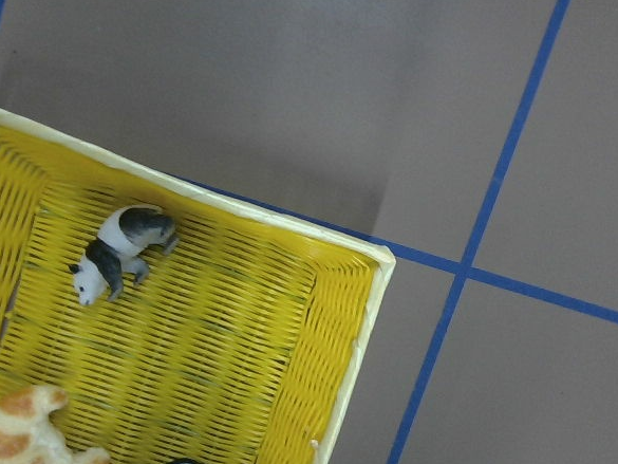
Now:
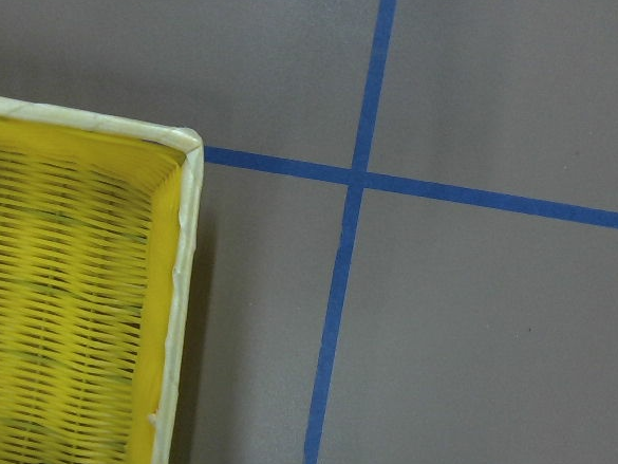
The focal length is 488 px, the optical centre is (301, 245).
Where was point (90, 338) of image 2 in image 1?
[243, 368]
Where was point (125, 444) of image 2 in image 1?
[254, 449]
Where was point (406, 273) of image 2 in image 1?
[483, 344]
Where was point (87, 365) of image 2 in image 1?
[236, 387]
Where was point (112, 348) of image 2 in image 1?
[259, 377]
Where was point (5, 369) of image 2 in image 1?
[166, 383]
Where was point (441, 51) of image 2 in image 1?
[540, 184]
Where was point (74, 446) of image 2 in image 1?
[214, 447]
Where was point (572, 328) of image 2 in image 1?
[588, 395]
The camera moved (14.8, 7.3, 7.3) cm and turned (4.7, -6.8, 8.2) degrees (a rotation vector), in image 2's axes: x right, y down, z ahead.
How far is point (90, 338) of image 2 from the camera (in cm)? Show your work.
Match in image 1: (243, 368)
Lens distortion: small
With the camera's turn undone = (243, 368) rotated by (-4.7, 6.8, -8.2) degrees = (322, 414)
Disparity in x = 322 − 90 = 232 px
Pixels from centre = 322 − 301 = 21 px
Depth = (focal length × move right − pixels from centre × move ahead) ÷ disparity = (488 × 14.8 − 21 × 7.3) ÷ 232 = (7222.4 − 153.3) ÷ 232 = 7069.1 ÷ 232 = 30.5 cm
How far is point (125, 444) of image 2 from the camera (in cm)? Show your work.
Match in image 1: (254, 449)
Lens distortion: small
With the camera's turn undone = (254, 449) rotated by (-4.7, 6.8, -8.2) degrees = (345, 498)
Disparity in x = 345 − 125 = 220 px
Pixels from centre = 345 − 301 = 44 px
Depth = (focal length × move right − pixels from centre × move ahead) ÷ disparity = (488 × 14.8 − 44 × 7.3) ÷ 220 = (7222.4 − 321.2) ÷ 220 = 6901.2 ÷ 220 = 31.4 cm
